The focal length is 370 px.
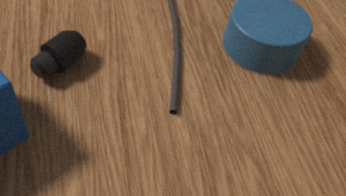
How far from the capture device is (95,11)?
0.292 meters

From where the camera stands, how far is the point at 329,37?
306 millimetres

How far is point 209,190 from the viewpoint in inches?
8.26

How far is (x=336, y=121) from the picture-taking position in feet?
0.827

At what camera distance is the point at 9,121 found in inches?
7.54

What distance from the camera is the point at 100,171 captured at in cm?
20.8

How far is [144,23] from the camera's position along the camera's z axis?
0.290 m
